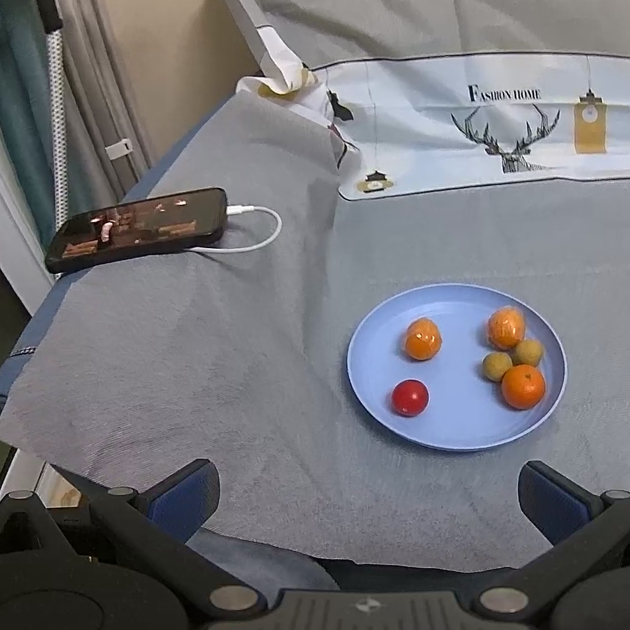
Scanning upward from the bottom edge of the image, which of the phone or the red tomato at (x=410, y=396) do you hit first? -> the red tomato
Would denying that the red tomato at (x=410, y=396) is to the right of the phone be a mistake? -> yes
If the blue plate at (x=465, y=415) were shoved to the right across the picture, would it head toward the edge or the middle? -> the edge
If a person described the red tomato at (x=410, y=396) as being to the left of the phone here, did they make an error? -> yes
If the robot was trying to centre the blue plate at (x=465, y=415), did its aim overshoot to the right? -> no
